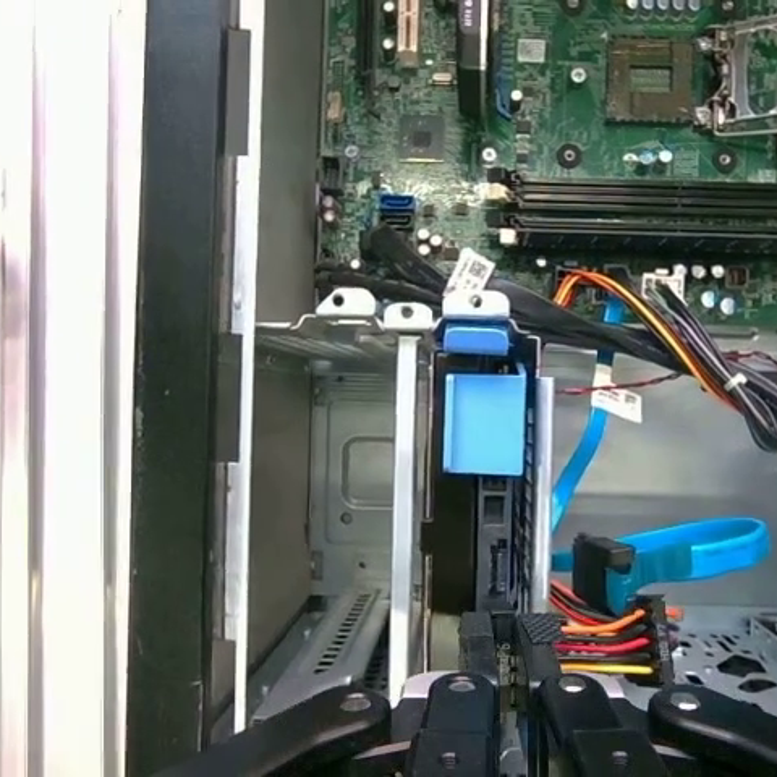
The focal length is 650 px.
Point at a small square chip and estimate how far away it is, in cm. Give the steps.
Position in the image: (423, 133)
Endpoints: (421, 115), (421, 161)
Size in pixels = 161 - 115 = 46 px
True size ≈ 2.2 cm
Distance = focal length · true size / size in pixels = 650 · 2.2 / 46 = 31.1 cm
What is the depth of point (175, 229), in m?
0.153
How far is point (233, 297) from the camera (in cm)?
15.9
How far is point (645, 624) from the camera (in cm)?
17.8
